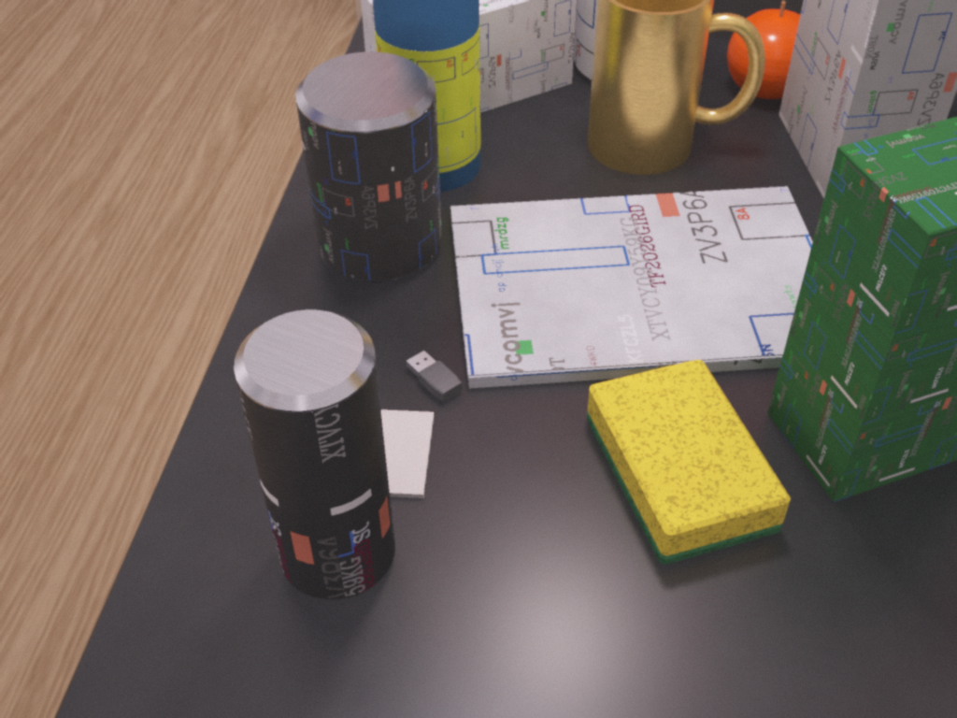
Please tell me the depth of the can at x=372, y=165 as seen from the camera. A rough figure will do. 59 cm, roughly.
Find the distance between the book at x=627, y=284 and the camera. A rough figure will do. 63 cm, roughly.
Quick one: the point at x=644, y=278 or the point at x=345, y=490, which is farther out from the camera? The point at x=644, y=278, by depth.
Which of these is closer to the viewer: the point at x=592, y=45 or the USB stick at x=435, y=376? The USB stick at x=435, y=376 is closest.
